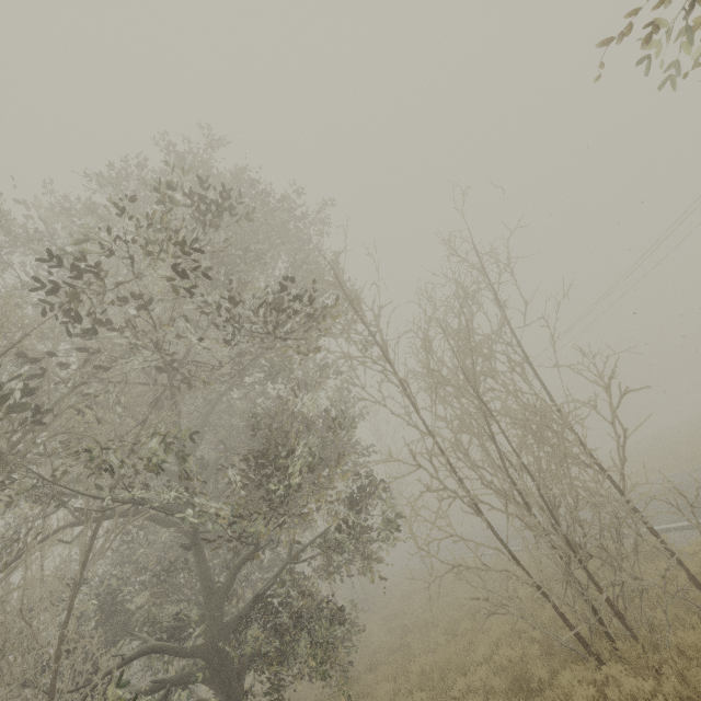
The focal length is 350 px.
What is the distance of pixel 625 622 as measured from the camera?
653 centimetres

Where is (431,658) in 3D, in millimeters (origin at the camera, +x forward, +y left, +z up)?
(10656, -2448, -9374)

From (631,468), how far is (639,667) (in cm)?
2250

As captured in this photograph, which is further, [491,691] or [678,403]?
[678,403]

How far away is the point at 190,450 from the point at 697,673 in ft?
38.1

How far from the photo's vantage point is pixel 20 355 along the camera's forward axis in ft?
19.0

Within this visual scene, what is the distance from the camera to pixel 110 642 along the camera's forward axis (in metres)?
9.66

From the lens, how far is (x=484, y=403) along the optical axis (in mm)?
8828

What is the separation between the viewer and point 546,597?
7055 mm

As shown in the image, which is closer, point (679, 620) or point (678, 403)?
point (679, 620)

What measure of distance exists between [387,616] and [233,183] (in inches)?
850

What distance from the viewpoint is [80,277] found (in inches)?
194

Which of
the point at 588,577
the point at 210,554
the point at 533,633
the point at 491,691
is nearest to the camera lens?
the point at 588,577

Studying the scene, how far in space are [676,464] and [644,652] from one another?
18038 mm

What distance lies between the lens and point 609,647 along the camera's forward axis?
6.62 meters

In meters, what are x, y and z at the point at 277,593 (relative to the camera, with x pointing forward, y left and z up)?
(9.38, 1.95, -6.49)

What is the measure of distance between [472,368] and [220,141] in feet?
36.5

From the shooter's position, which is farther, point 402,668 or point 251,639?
point 402,668

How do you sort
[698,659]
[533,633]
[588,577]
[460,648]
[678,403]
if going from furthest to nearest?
[678,403] > [460,648] > [533,633] > [588,577] > [698,659]

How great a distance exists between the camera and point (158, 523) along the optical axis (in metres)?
9.23

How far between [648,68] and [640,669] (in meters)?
8.91

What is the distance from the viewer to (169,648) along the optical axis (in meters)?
7.77

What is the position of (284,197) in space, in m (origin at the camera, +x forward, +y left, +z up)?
(10.93, 2.07, 4.76)
